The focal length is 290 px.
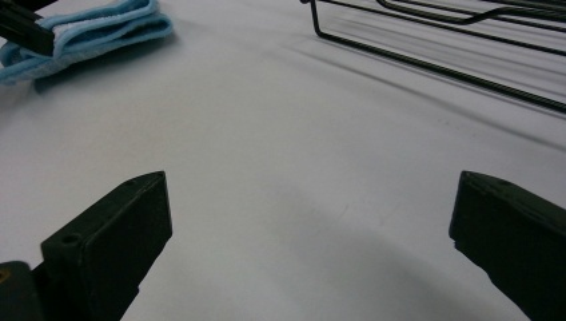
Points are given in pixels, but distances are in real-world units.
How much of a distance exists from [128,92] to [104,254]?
0.24 metres

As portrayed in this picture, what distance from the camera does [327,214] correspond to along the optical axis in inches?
6.00

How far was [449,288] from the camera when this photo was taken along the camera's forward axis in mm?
121

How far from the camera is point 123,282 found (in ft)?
0.22

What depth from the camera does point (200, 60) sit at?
0.27m

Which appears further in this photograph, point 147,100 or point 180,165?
point 147,100

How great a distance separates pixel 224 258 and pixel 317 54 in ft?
0.58

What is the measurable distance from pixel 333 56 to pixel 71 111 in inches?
9.57

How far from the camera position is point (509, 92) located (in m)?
0.17

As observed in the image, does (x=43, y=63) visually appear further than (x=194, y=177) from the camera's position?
Yes

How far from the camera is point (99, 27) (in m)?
0.27

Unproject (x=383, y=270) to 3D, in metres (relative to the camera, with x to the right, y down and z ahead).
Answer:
(0.046, 0.049, 0.130)

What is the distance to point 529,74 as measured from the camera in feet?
0.59

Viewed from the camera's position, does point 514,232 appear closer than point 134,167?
Yes

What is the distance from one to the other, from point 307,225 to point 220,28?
0.801ft

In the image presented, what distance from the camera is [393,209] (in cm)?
14.7

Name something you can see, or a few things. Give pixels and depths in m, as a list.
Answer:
- towel (100,31): 0.272 m

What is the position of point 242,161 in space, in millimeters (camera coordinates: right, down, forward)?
(-25, 0, 187)
